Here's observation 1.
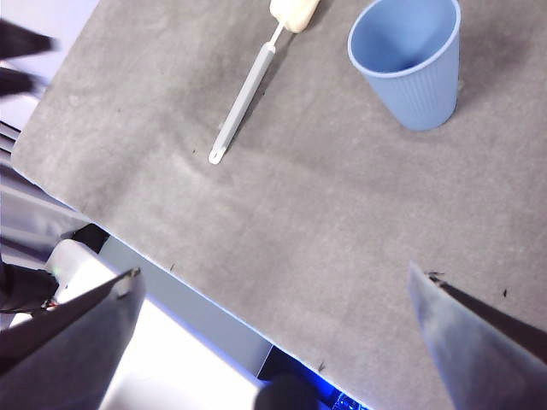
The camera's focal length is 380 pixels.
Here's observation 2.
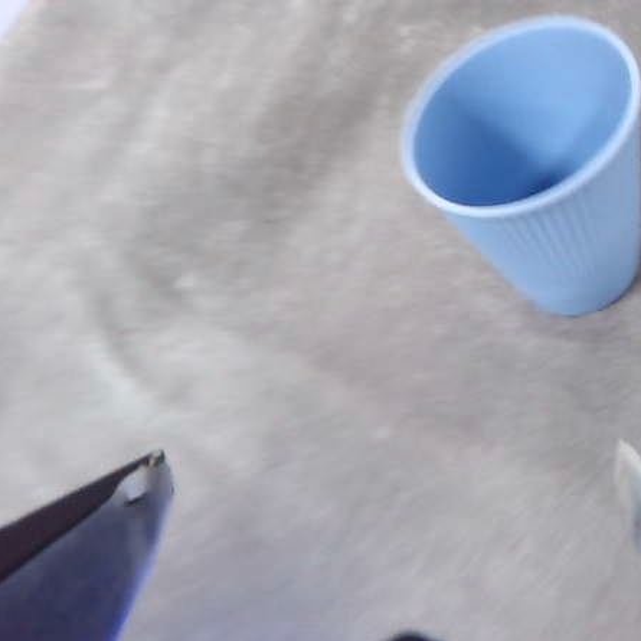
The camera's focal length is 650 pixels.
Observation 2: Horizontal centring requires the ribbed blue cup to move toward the left.
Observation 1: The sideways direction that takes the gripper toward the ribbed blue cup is right.
